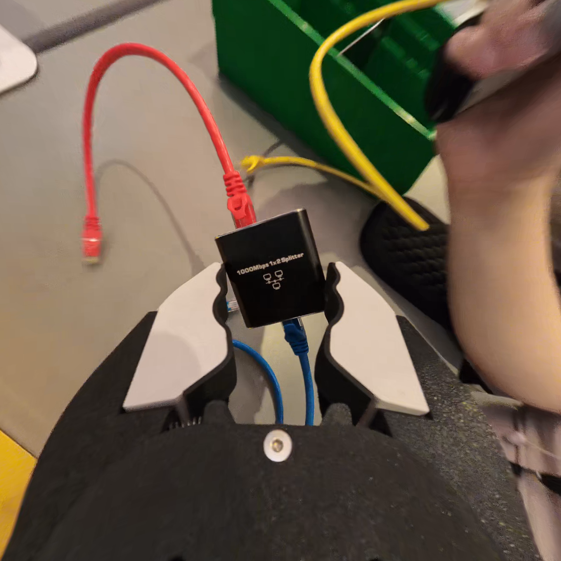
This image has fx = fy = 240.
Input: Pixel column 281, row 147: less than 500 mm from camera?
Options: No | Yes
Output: Yes
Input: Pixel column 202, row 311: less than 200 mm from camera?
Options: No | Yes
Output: Yes
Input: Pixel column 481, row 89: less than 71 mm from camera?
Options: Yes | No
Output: No
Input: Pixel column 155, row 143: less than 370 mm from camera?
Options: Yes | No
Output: Yes
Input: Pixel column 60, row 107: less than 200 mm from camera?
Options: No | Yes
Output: No
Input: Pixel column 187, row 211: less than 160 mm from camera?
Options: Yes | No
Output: No
